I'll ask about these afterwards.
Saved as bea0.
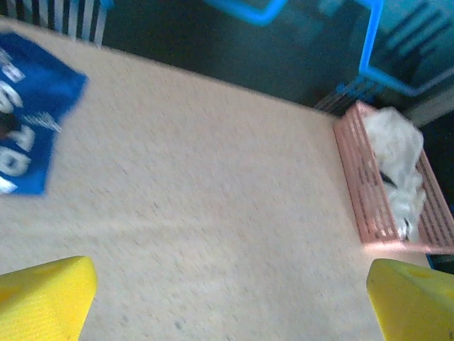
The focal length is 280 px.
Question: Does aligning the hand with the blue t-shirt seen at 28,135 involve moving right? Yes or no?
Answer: No

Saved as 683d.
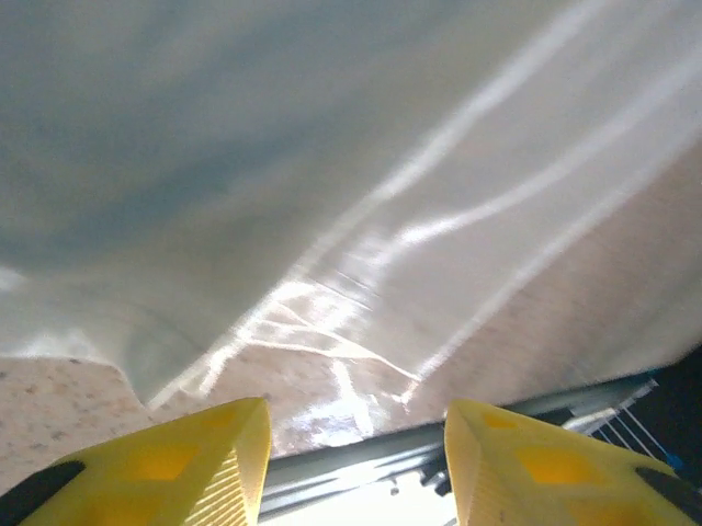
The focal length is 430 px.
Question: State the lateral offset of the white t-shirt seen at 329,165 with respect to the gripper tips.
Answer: Left by 8 mm

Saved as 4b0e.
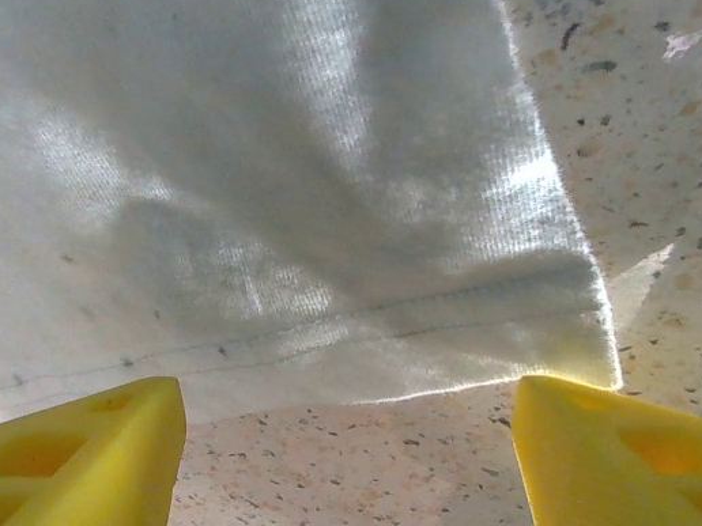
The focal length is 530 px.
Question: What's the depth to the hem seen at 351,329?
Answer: 97 mm

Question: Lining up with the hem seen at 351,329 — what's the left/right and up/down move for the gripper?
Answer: Right by 1 mm, then up by 9 mm

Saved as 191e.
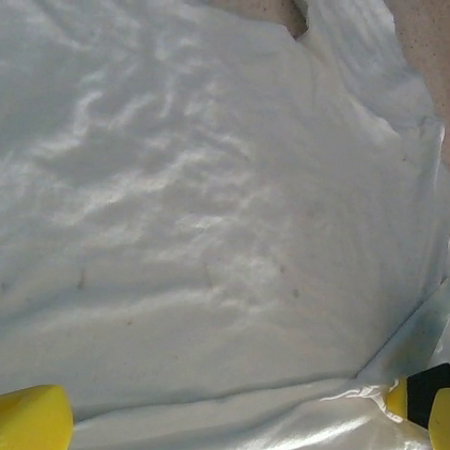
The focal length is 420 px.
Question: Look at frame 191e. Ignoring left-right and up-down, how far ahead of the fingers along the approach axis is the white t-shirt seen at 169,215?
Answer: 205 mm

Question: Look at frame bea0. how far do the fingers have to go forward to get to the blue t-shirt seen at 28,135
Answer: 222 mm

